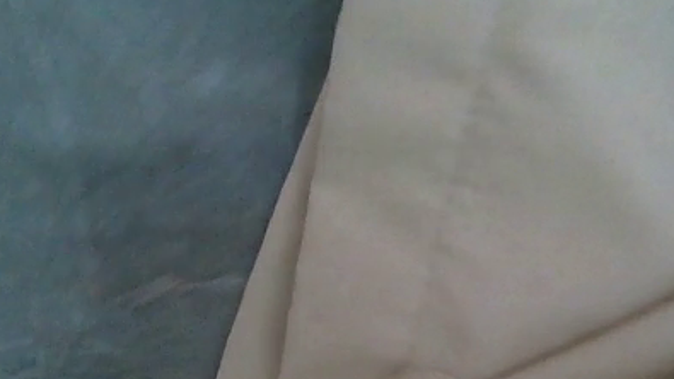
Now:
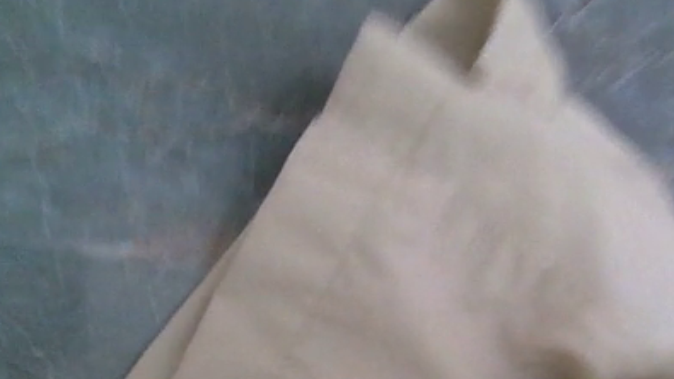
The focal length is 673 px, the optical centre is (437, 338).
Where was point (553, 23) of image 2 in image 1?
out of view
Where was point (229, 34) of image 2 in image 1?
out of view
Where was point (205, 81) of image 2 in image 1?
out of view
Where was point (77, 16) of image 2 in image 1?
out of view
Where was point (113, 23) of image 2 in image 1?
out of view
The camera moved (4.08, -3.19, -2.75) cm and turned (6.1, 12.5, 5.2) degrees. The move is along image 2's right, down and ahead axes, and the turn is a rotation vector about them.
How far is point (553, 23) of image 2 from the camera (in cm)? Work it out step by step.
Match in image 1: out of view, so can't triangulate
Estimated depth ≈ 19.1 cm
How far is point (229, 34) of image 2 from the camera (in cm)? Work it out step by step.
Match in image 1: out of view, so can't triangulate
Estimated depth ≈ 14.3 cm
